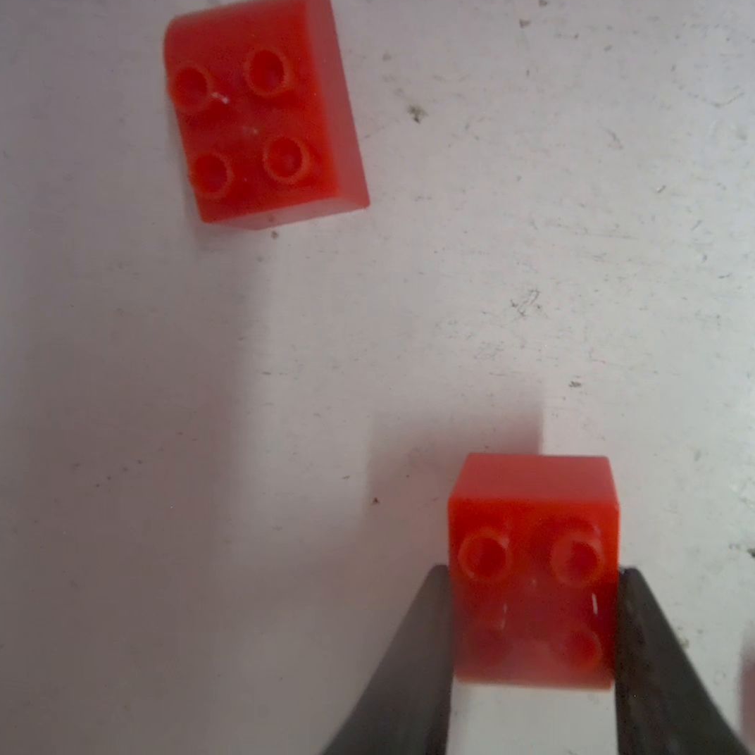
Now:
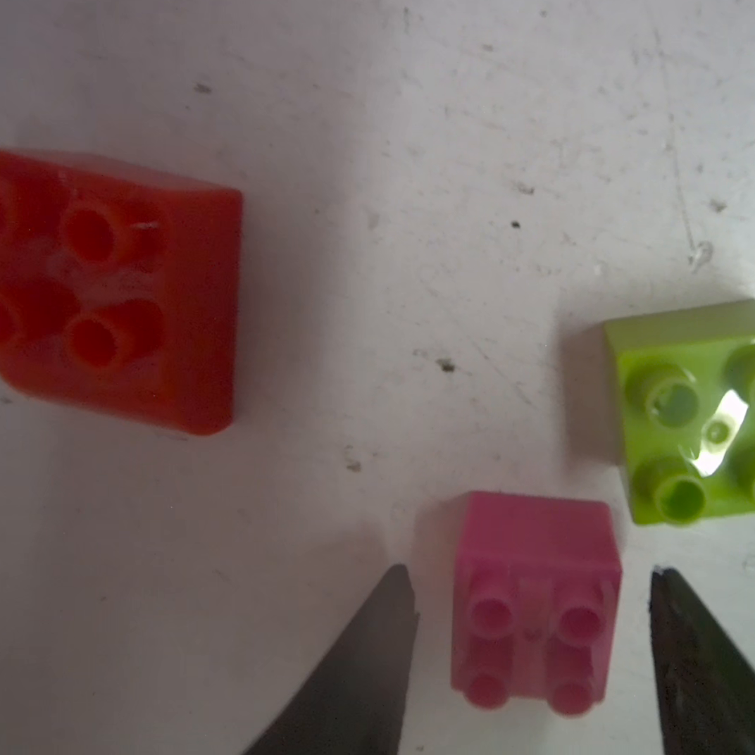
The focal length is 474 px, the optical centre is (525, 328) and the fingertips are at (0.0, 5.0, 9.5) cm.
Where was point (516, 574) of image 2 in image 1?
out of view
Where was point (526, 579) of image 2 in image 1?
out of view
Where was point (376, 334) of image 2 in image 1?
[700, 537]
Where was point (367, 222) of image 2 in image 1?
[693, 456]
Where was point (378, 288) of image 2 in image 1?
[701, 502]
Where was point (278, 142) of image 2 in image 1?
[628, 412]
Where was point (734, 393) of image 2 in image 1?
out of view
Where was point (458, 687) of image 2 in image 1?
out of view
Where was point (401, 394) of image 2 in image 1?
[720, 580]
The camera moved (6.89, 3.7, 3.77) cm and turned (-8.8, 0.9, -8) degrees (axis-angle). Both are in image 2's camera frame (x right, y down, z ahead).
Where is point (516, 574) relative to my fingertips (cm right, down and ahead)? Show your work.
Same point in image 1: out of view, so can't triangulate
Depth by eye ≈ 8.8 cm
Right of the camera ≈ -0.2 cm
Down from the camera ≈ 4.3 cm
Offset = (right, down, depth) - fingertips = (-0.2, 4.3, 8.8) - (0.0, 5.0, 9.5) = (-0.2, -0.7, -0.7) cm
Between the fingers? maybe
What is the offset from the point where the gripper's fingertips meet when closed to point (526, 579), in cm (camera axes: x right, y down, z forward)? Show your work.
Same point in image 1: out of view, so can't triangulate
Depth by eye ≈ 8.8 cm
Right of the camera ≈ 0.0 cm
Down from the camera ≈ 4.4 cm
Offset = (right, down, depth) - fingertips = (0.0, 4.4, 8.8) - (0.0, 5.0, 9.5) = (0.0, -0.6, -0.7) cm
Between the fingers? yes
